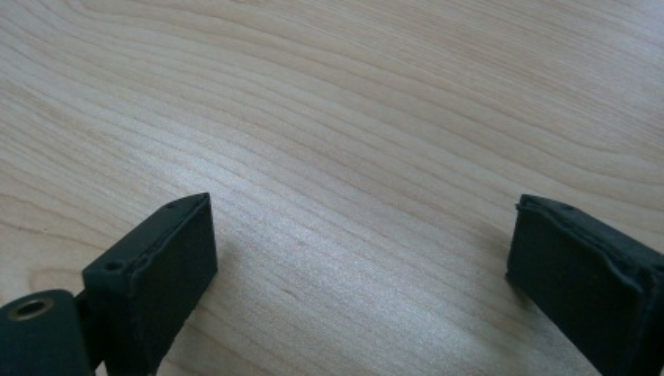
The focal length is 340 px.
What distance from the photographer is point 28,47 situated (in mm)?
143

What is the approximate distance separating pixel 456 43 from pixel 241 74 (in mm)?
90

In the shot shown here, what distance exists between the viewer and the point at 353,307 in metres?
0.094

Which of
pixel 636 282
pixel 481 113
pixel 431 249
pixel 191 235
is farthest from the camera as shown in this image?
pixel 481 113

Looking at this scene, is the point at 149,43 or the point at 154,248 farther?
the point at 149,43

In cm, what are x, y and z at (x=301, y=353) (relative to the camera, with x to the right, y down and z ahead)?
(-0.8, 4.3, 8.9)

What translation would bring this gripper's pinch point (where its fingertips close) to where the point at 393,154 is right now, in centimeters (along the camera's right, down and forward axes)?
(1.3, -1.8, 0.4)

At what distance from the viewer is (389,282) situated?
0.097 m

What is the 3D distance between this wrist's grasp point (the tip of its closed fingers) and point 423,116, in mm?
42

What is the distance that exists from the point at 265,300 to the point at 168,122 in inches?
2.93

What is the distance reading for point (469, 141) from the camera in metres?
0.119

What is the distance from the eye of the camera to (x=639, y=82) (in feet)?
0.429

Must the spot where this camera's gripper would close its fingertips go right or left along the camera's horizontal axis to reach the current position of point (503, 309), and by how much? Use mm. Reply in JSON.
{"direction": "right", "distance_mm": 39}

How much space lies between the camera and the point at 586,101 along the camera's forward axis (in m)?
0.127

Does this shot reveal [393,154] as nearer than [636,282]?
No

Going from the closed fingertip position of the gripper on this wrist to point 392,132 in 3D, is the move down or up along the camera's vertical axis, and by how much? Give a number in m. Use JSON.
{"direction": "up", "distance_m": 0.026}

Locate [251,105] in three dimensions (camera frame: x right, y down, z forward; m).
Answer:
(-0.030, -0.031, 0.127)

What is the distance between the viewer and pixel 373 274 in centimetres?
9.8

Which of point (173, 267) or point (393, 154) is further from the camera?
point (393, 154)

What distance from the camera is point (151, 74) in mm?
135

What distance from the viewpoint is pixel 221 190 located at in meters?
0.111

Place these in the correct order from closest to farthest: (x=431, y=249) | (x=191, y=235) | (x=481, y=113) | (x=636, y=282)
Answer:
(x=636, y=282) < (x=191, y=235) < (x=431, y=249) < (x=481, y=113)

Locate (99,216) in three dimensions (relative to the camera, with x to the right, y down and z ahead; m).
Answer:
(-0.074, 0.009, 0.107)

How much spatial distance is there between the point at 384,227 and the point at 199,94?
0.283ft

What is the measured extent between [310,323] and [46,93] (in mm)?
134

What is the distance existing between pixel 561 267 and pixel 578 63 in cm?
10.9

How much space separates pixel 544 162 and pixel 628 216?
0.029 m
